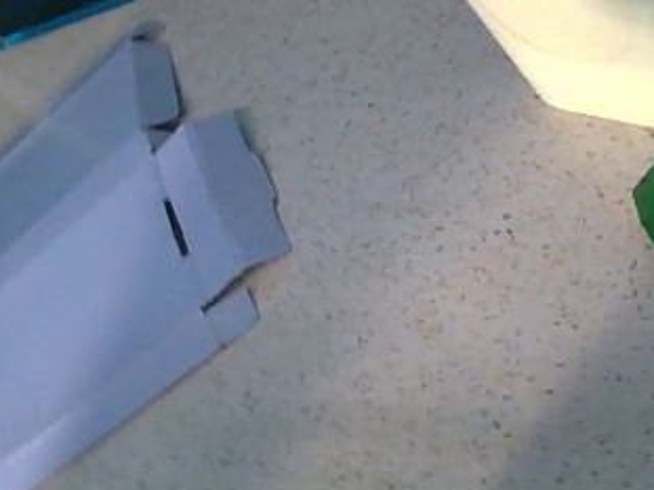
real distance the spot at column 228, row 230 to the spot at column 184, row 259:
3.7cm
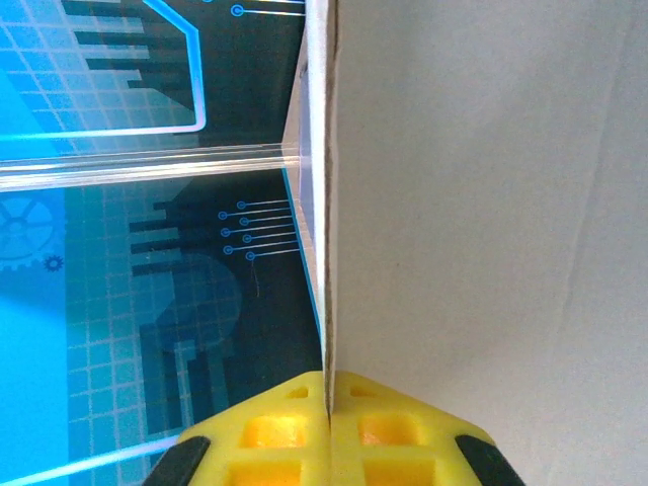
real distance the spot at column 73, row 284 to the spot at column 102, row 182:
20.0cm
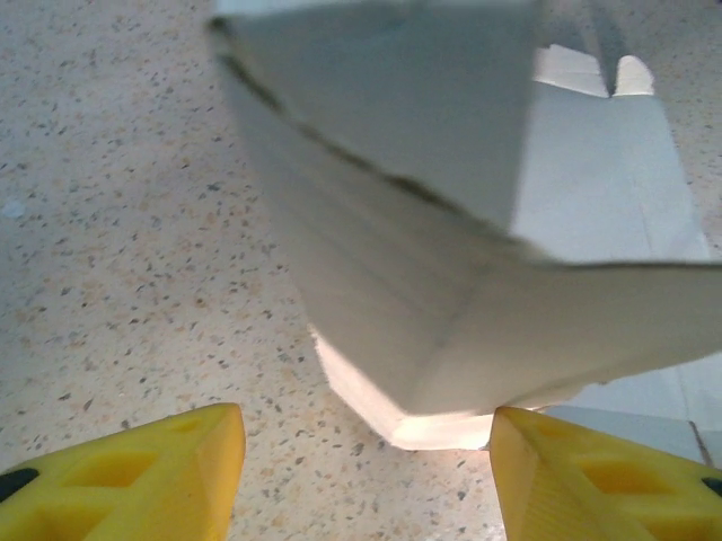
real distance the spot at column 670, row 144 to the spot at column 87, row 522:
32.2cm
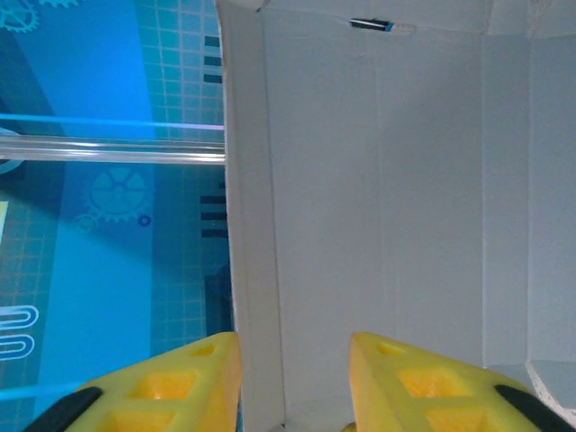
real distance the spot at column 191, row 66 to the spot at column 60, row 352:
59.3cm
